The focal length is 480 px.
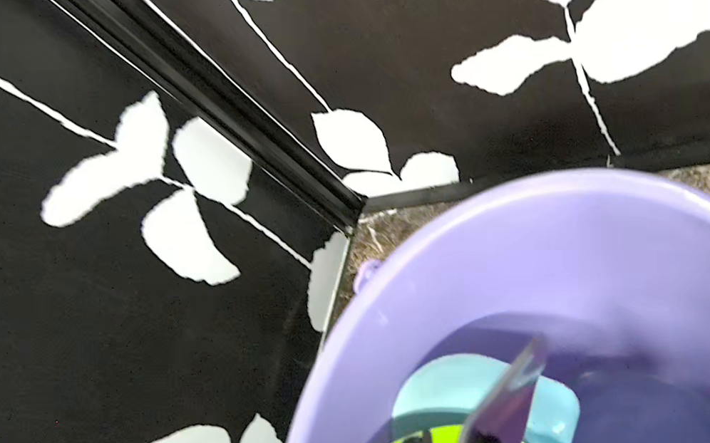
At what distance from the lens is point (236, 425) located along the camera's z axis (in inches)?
17.68

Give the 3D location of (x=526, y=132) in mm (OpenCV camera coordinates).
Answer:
(149, -73, 392)

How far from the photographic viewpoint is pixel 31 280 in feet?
1.146

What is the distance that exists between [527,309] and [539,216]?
0.242 ft

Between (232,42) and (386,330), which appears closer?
(386,330)

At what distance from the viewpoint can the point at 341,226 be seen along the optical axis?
0.560 m

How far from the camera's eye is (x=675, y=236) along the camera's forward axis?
15.6 centimetres

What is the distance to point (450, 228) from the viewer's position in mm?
207

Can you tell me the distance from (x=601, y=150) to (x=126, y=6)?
38.7cm

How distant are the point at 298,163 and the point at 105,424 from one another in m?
0.244

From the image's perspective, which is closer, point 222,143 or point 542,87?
point 542,87

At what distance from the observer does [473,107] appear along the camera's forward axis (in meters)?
0.384

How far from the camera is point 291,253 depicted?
1.688 feet

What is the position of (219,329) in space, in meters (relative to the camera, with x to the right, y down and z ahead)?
(-0.109, 0.083, 0.446)

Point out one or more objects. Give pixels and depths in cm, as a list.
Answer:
- purple bucket (668,216): 15.2 cm
- light-blue scoop (438,387): 23.1 cm

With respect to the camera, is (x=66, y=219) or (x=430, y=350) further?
(x=66, y=219)

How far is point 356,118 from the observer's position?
0.439 meters

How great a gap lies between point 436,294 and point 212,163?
289 millimetres
